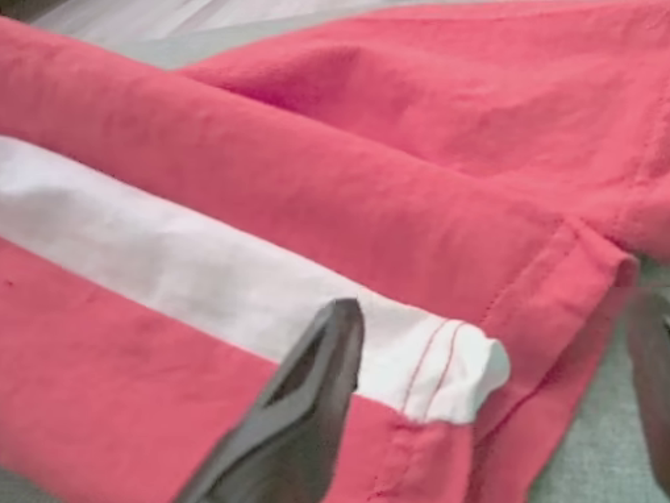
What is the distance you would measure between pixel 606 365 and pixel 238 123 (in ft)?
0.349

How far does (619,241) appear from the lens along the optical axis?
14.4 centimetres

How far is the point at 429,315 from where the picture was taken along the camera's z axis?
0.146m

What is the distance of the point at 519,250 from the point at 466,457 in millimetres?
47

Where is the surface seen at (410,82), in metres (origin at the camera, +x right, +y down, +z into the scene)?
(0.022, -0.049, 0.189)

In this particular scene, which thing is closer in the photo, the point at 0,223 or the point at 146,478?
the point at 146,478

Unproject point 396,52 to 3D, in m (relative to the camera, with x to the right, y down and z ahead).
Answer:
(0.019, -0.060, 0.198)

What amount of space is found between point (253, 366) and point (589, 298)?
76mm

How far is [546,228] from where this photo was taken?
143mm

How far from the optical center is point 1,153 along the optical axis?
18.7cm

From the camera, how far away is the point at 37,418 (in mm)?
157

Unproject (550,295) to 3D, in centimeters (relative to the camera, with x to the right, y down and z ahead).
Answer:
(4.6, 1.0, 13.5)

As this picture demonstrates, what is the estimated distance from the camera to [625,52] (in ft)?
0.570

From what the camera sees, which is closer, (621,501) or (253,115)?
(621,501)

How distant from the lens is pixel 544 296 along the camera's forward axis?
0.135m

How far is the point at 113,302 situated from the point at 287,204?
0.047 metres

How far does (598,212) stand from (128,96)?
121 millimetres

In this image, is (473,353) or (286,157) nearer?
(473,353)

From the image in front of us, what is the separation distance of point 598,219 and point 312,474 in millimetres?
94

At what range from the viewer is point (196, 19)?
6.408 ft

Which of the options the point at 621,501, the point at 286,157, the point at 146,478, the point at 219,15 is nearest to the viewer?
the point at 621,501

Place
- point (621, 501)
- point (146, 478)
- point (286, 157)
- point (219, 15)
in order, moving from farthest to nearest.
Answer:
1. point (219, 15)
2. point (286, 157)
3. point (146, 478)
4. point (621, 501)

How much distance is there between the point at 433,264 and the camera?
0.484 feet
